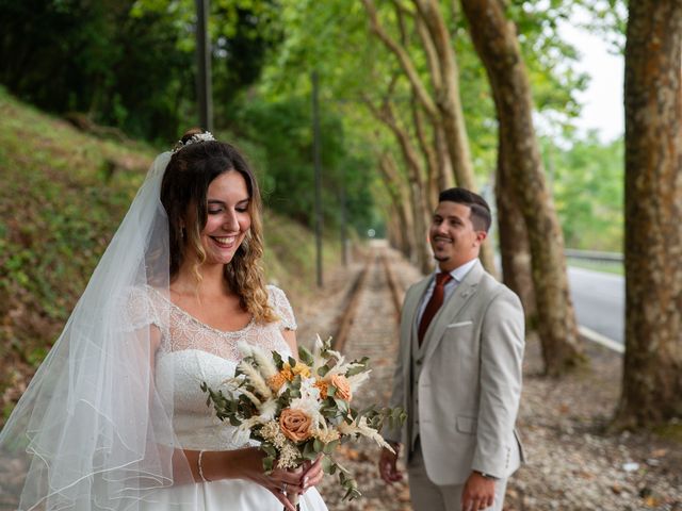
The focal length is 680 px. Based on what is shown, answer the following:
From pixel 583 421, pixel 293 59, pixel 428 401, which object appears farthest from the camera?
pixel 293 59

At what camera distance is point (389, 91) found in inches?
983

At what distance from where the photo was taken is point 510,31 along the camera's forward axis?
29.8 feet

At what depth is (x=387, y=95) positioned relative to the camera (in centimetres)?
2525

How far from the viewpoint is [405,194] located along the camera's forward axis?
48969 mm

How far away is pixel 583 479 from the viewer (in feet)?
20.3

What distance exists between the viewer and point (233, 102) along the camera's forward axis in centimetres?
2589

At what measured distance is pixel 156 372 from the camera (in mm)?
2572

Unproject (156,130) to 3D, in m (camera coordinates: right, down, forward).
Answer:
(-6.51, -4.41, 24.02)

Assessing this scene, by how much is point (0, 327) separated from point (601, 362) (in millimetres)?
9242

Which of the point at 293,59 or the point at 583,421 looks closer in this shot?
the point at 583,421

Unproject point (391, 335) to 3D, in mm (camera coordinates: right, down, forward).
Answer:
(1112, 1767, 14969)

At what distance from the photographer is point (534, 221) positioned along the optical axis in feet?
33.3

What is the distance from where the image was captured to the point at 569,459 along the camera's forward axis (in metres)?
6.74

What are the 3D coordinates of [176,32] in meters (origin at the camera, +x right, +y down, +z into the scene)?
(-5.25, -7.11, 21.72)

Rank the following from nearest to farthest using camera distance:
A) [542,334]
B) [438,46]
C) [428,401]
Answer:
1. [428,401]
2. [542,334]
3. [438,46]

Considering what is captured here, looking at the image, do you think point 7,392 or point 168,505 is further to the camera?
point 7,392

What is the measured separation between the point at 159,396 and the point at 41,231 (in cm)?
821

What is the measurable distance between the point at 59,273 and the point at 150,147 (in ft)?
45.0

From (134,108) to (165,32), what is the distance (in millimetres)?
2654

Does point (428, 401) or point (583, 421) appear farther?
point (583, 421)

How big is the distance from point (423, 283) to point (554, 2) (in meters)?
9.82

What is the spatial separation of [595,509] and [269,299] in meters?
3.95
